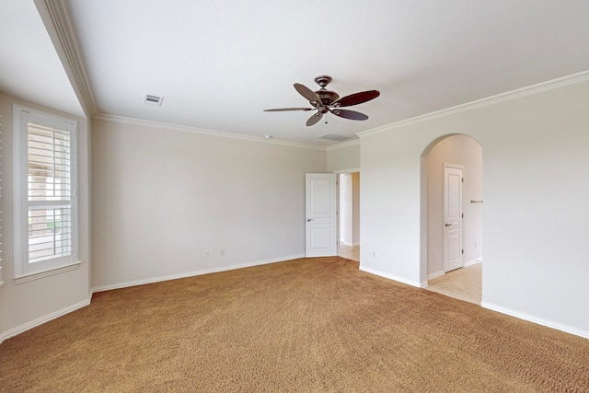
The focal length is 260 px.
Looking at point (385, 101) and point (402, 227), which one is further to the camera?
point (402, 227)

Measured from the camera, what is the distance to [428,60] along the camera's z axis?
237 cm

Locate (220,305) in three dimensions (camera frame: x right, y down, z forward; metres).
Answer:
(-0.99, 1.45, 3.48)

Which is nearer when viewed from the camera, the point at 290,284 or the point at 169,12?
the point at 169,12

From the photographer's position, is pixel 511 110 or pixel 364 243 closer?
pixel 511 110

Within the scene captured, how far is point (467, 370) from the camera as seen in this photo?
85.0 inches

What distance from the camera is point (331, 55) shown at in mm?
2303

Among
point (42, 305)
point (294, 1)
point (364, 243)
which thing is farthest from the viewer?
point (364, 243)

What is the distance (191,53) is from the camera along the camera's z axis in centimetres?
228

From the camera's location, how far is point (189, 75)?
270cm

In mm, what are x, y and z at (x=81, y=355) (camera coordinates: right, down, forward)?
(-1947, 1455, 2375)

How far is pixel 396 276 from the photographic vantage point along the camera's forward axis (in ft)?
14.8

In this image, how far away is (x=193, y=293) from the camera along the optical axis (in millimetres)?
3900

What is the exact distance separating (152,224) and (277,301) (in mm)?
2497

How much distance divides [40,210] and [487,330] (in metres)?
5.13

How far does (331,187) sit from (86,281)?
4.84 metres

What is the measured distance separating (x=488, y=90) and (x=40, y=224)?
213 inches

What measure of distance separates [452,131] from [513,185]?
3.49 feet

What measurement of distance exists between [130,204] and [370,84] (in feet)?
13.1

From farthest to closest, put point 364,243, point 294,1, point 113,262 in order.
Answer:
point 364,243 → point 113,262 → point 294,1

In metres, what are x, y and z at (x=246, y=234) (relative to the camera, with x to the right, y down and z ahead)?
(-0.99, 0.77, 5.34)

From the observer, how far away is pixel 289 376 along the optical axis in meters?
2.09

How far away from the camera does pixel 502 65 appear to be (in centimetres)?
248
